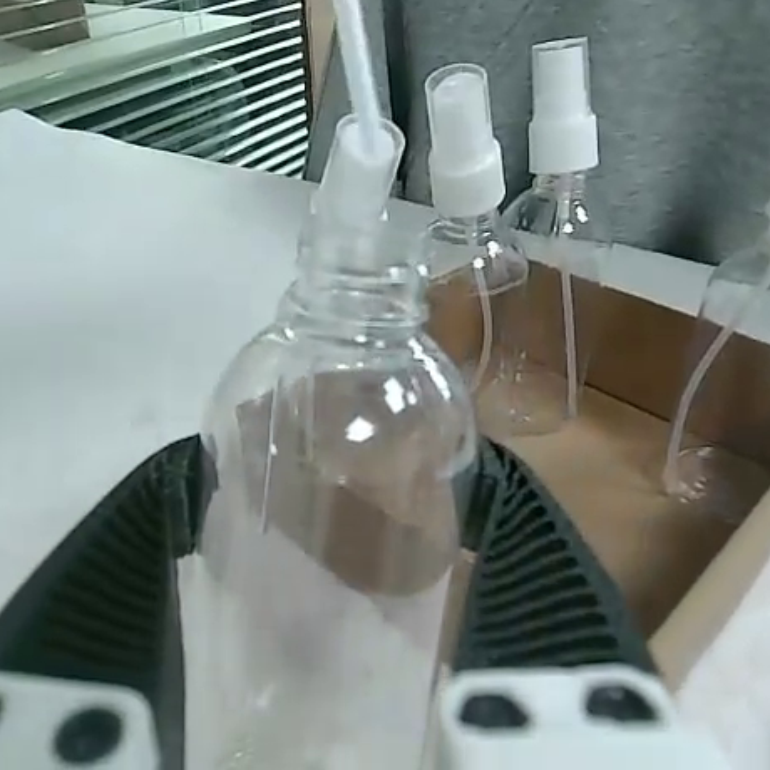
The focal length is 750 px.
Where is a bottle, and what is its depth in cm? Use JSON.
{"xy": [568, 250], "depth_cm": 27.1}
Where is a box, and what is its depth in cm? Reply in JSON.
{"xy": [683, 564], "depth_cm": 26.9}
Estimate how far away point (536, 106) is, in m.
0.257
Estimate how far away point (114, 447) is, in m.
0.326
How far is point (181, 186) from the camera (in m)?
0.583
